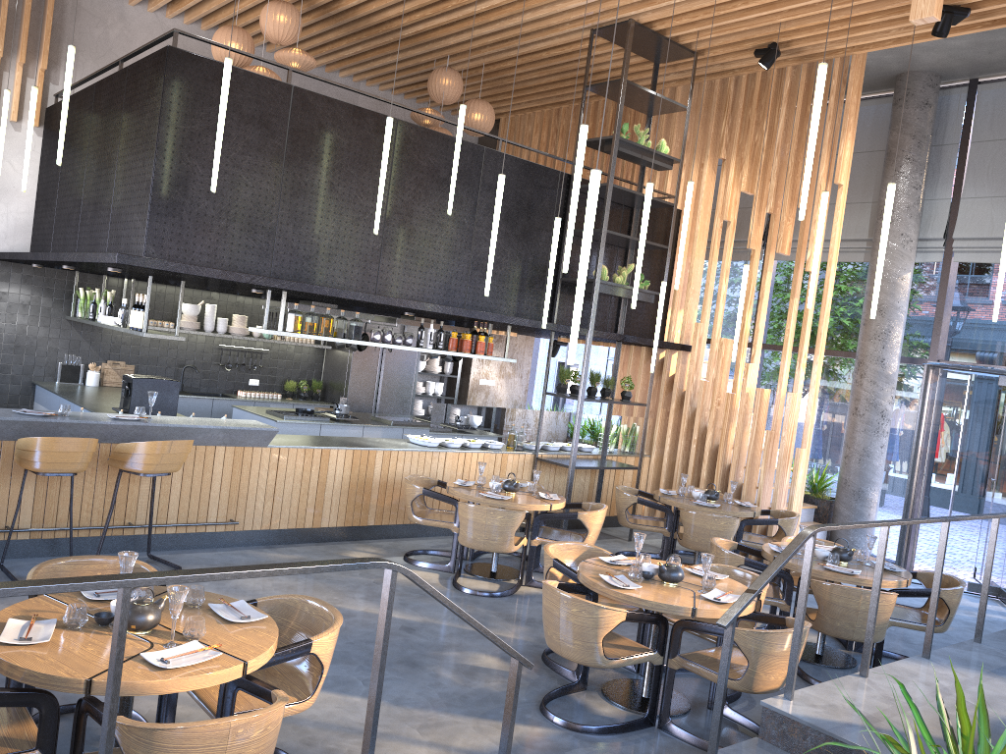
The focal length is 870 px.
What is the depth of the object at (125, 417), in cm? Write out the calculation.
Edge pixels: (107, 416), (148, 419)
Actual span ≈ 32.6 cm
Span in the image = √((148 − 107)² + (419 − 416)²) = 41 px
Distance from the camera = focal length × actual span ÷ span in the image = 870 × 32.6 ÷ 41 = 691.8 cm
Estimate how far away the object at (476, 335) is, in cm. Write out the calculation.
Edge pixels: (474, 321), (476, 355)
Actual span ≈ 37.6 cm
Span in the image = √((476 − 474)² + (355 − 321)²) = 34 px
Distance from the camera = focal length × actual span ÷ span in the image = 870 × 37.6 ÷ 34 = 962.1 cm
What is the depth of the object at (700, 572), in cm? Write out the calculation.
Edge pixels: (684, 566), (724, 579)
Actual span ≈ 27.5 cm
Span in the image = √((724 − 684)² + (579 − 566)²) = 42 px
Distance from the camera = focal length × actual span ÷ span in the image = 870 × 27.5 ÷ 42 = 569.6 cm
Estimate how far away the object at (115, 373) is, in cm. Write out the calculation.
Edge pixels: (100, 372), (134, 372)
Actual span ≈ 43.4 cm
Span in the image = 134 − 100 = 34 px
Distance from the camera = focal length × actual span ÷ span in the image = 870 × 43.4 ÷ 34 = 1110.5 cm
